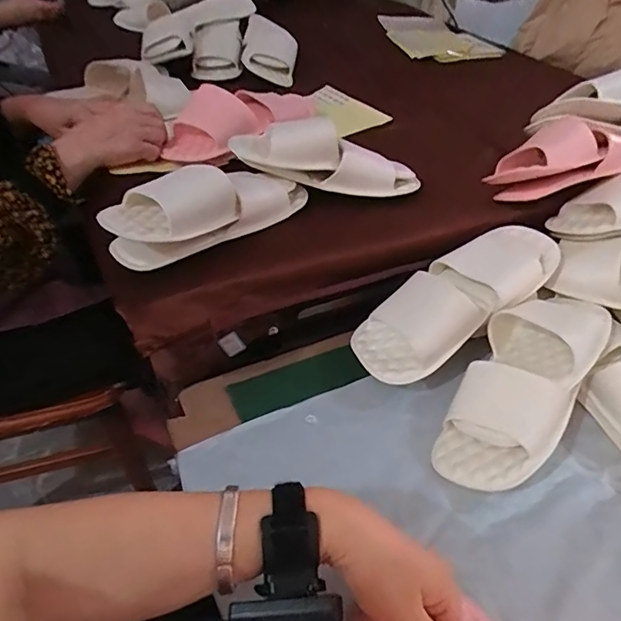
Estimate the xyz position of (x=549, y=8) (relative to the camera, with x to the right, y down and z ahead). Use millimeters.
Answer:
(546, -690, 1149)

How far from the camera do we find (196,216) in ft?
1.628

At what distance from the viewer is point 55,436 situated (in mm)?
1027

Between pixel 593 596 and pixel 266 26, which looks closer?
pixel 593 596

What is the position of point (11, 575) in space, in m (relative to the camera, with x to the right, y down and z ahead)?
(-0.159, 0.141, 0.267)

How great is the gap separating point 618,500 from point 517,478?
0.360ft

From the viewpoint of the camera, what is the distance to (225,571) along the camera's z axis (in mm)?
304

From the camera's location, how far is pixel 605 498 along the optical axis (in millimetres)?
457

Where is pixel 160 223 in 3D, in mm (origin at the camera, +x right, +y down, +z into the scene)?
(-148, -86, 497)

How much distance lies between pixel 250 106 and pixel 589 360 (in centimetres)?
54.7

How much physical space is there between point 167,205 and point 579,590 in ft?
1.618

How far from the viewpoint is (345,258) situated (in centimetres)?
54.3

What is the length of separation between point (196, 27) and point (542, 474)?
2.981 ft

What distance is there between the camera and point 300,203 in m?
0.595

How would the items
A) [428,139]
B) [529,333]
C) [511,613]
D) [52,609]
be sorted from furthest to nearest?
[428,139] > [529,333] > [511,613] > [52,609]

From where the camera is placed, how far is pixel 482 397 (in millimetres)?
460

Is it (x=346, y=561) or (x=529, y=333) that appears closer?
(x=346, y=561)

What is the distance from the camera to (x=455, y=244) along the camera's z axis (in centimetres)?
59.6

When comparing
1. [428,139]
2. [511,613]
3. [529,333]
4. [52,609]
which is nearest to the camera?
[52,609]

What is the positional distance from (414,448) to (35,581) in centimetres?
32.7

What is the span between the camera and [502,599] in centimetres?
39.3

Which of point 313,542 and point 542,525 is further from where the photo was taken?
point 542,525

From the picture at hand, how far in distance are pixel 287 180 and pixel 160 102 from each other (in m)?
0.325
